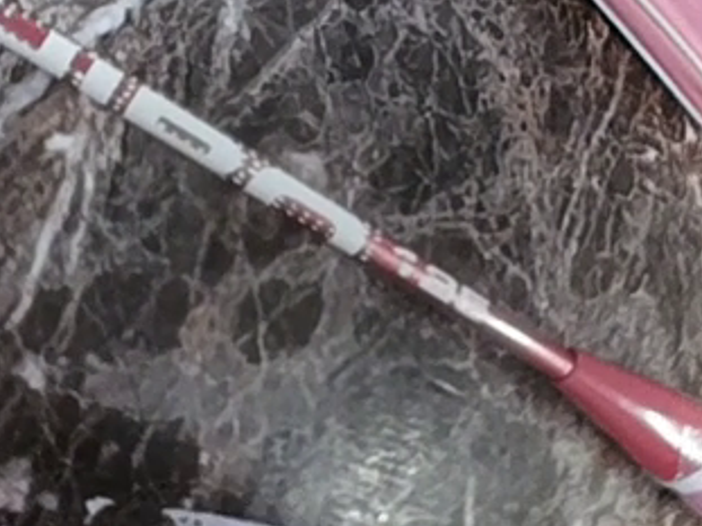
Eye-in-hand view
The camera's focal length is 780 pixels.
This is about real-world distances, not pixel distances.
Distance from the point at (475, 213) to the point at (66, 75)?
It's about 0.090m.
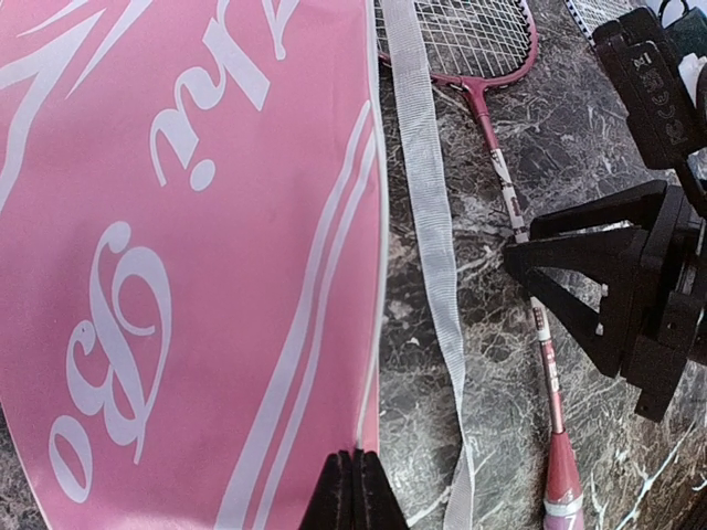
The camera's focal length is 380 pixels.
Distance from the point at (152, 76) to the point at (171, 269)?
It's about 0.087m.
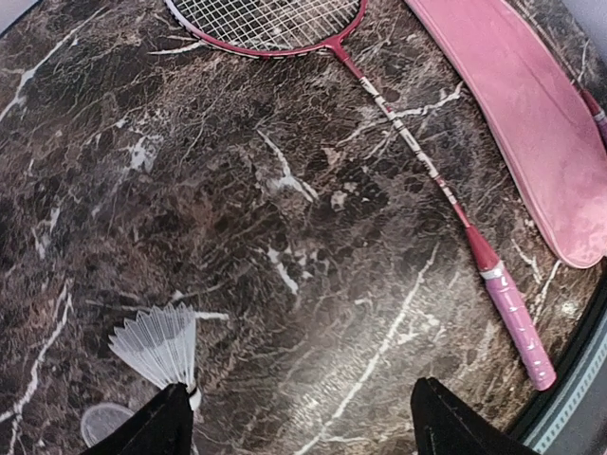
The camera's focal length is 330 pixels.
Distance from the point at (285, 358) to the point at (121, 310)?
It's about 0.133m.
